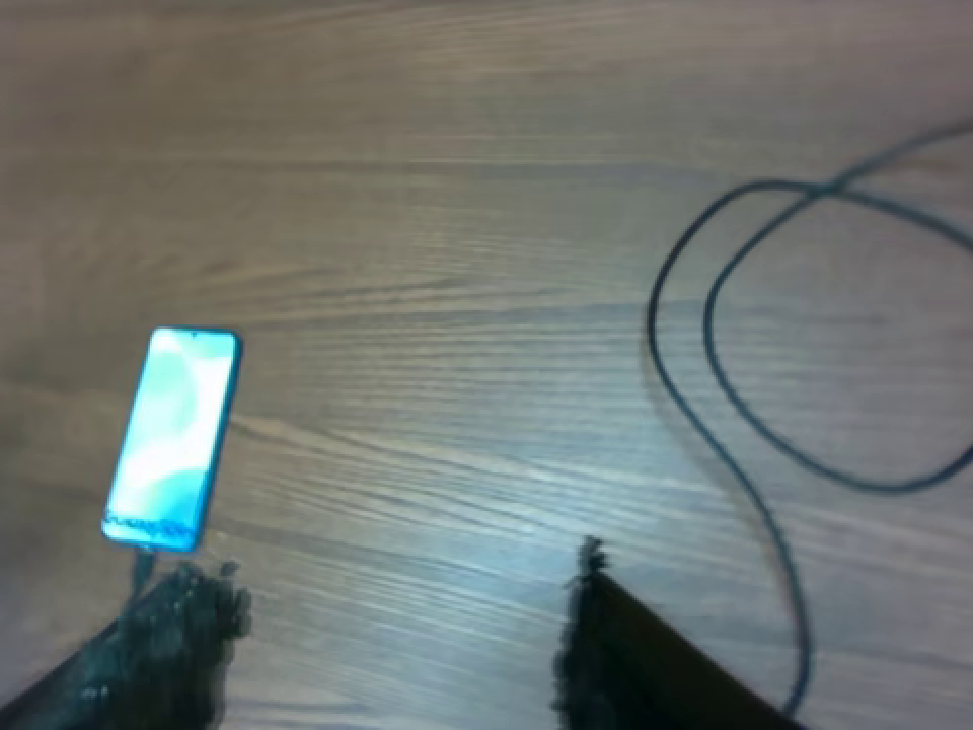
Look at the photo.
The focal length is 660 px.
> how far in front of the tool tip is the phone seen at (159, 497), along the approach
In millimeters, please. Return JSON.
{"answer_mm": 309}
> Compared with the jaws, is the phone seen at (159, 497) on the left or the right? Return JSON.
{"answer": "left"}
